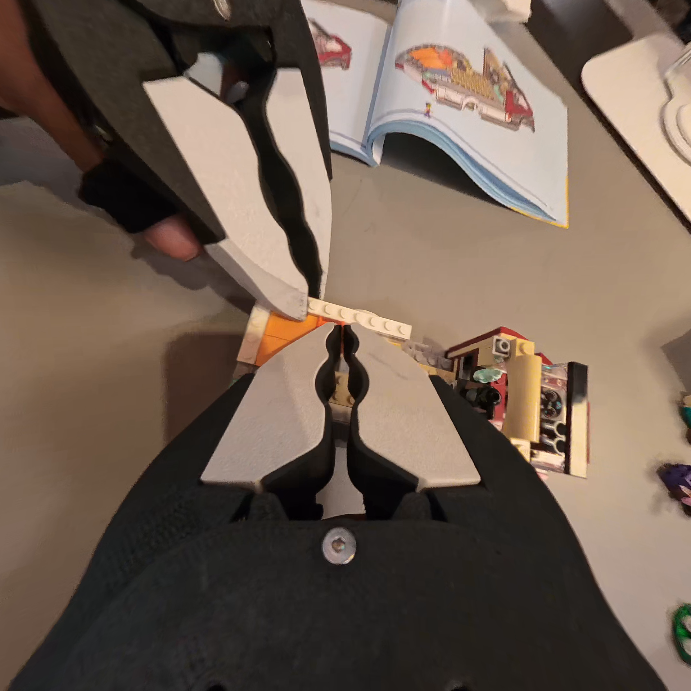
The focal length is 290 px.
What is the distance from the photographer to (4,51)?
75 millimetres

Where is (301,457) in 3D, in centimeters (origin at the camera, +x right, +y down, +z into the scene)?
(-1.0, 2.7, 6.9)

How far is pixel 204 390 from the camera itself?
15.6 centimetres

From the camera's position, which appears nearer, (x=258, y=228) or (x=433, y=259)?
(x=258, y=228)

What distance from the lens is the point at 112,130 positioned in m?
0.072

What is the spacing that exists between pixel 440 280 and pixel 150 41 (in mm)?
171

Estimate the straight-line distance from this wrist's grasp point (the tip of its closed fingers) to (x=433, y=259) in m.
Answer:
0.097

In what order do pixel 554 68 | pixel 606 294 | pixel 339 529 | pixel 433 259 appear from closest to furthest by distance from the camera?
pixel 339 529 < pixel 433 259 < pixel 606 294 < pixel 554 68

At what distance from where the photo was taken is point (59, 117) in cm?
8.6

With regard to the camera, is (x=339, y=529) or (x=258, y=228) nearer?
(x=339, y=529)

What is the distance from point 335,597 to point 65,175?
241 millimetres

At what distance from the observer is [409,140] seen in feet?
0.712

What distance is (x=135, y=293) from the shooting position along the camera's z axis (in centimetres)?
16.0

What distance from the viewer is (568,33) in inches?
11.04

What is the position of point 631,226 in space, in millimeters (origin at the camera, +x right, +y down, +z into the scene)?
(239, -99, 242)

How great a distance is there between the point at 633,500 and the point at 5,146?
0.433 metres

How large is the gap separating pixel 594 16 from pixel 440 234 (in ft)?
1.074

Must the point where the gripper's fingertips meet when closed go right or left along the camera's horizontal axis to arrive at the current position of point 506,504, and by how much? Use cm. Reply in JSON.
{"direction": "right", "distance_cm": 3.4}

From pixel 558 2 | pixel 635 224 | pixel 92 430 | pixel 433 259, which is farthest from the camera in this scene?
pixel 558 2

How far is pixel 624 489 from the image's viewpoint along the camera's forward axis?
18.8cm

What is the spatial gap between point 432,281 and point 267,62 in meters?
0.140

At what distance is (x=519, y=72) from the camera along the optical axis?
0.229 metres

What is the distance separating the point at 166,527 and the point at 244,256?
0.272ft

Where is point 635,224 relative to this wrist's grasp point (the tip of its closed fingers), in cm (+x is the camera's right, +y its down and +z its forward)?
(24.4, -9.3, 9.9)

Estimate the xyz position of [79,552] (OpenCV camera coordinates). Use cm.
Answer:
(-12.1, 9.4, 13.2)

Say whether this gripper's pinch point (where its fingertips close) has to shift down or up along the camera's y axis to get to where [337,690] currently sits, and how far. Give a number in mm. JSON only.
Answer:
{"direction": "down", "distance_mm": 52}
